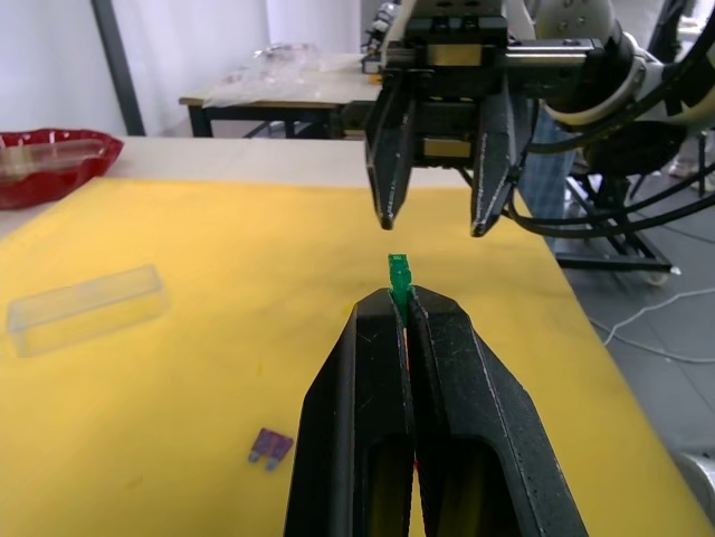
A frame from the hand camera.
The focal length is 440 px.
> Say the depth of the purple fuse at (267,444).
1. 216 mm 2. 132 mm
1
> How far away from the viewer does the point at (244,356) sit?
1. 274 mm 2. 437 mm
1
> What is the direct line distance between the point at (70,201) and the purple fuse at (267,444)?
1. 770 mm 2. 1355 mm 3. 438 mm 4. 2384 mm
3
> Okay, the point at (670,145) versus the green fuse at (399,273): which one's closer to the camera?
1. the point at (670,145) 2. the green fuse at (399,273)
2
